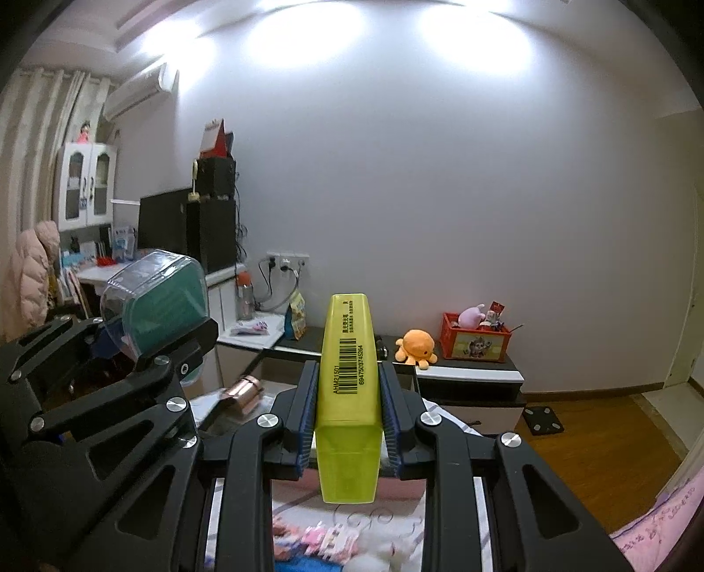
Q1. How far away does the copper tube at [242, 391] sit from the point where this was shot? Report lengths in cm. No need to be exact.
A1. 33 centimetres

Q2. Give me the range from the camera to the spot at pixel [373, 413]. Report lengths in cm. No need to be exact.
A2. 9 centimetres

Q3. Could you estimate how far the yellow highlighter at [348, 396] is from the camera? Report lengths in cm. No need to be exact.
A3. 9 centimetres

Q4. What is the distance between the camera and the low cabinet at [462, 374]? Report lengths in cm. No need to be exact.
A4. 105 centimetres

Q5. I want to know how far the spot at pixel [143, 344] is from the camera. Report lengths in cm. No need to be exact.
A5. 9 centimetres

